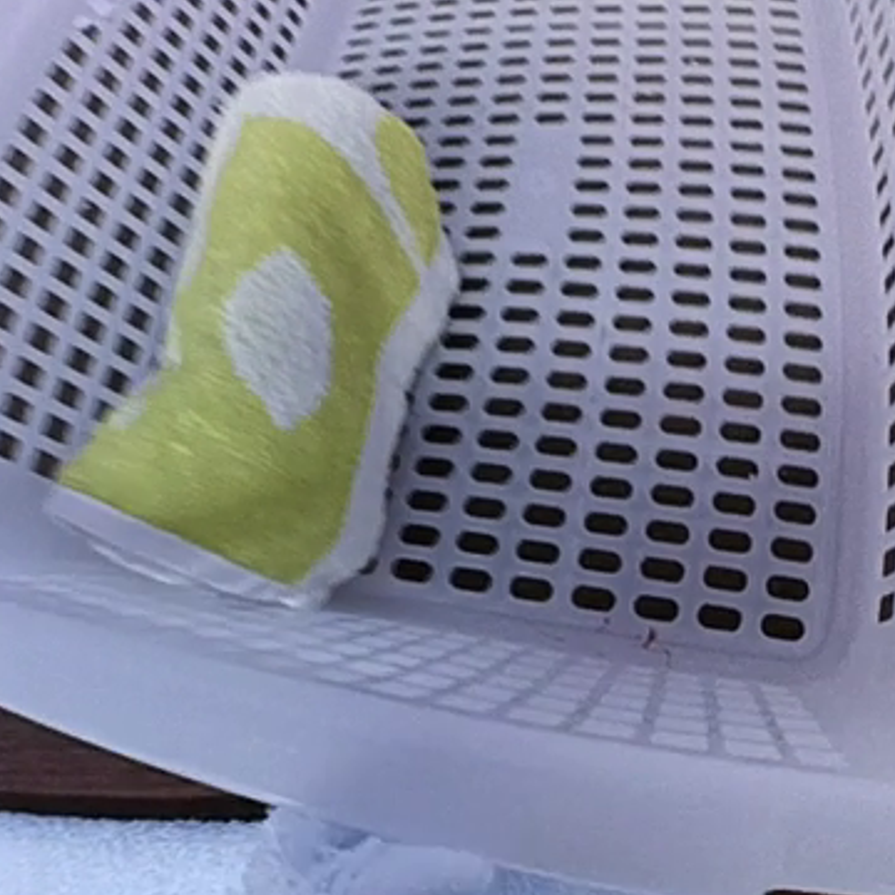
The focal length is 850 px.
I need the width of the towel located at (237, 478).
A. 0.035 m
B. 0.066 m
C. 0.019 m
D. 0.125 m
B
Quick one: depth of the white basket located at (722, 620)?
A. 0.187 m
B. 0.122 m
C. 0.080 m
A
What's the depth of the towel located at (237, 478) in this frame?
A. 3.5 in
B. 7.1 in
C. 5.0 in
B
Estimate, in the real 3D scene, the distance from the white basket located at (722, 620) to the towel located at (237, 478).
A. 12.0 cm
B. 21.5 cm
A
